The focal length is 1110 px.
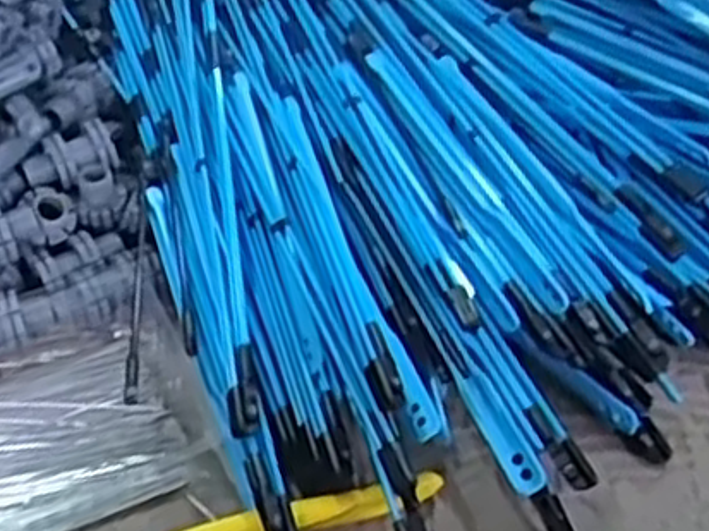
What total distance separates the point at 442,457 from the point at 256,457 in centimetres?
7.3

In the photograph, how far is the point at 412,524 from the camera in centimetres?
37.1

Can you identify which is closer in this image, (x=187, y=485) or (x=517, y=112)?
(x=187, y=485)

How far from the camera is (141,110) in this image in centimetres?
48.6

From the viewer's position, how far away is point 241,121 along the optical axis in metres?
0.456

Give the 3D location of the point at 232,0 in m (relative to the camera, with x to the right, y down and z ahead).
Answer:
(-0.056, -0.121, 0.506)

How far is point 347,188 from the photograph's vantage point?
1.449 ft

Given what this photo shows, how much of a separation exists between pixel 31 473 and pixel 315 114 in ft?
0.598

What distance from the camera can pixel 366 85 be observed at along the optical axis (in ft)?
1.529

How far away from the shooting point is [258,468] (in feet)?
1.254

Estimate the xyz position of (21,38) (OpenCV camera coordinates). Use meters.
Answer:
(-0.144, -0.098, 0.475)

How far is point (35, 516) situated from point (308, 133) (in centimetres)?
18.4

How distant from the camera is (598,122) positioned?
44.3cm

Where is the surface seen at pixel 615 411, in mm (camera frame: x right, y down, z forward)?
(97, 54, 413)

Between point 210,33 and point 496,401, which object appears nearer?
point 496,401

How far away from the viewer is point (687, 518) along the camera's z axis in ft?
1.315

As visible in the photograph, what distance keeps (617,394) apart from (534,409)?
0.122 feet

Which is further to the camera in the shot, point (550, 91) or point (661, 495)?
point (550, 91)

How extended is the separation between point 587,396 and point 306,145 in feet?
0.488

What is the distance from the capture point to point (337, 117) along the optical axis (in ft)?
1.496

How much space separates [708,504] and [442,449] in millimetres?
98
